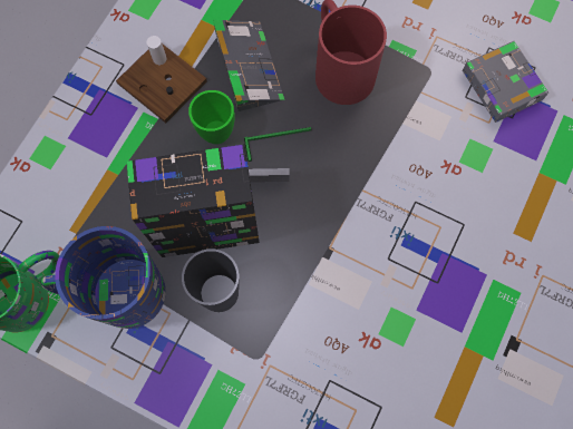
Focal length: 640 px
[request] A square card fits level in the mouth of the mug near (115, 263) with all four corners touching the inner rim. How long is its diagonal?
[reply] around 8.7 cm
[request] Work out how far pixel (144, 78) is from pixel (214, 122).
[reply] around 10.7 cm
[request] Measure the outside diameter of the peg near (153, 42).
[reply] around 1.8 cm
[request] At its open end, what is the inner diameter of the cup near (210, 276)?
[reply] around 5.5 cm
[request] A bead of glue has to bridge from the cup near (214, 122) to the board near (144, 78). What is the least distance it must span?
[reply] around 3.6 cm
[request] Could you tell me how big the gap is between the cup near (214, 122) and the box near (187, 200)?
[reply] around 6.4 cm
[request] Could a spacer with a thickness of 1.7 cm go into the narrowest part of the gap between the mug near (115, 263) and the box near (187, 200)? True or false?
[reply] false
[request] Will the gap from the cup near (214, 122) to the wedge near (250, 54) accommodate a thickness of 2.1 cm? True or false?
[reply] false
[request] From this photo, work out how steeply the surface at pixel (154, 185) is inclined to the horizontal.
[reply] around 0°
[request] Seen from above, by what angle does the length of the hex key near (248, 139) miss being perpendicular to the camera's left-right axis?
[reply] around 80°
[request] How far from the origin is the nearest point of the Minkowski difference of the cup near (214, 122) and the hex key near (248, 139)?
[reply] around 1.7 cm
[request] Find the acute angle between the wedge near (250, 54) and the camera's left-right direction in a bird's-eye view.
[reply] around 74°
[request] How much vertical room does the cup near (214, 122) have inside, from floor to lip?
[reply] around 5.8 cm
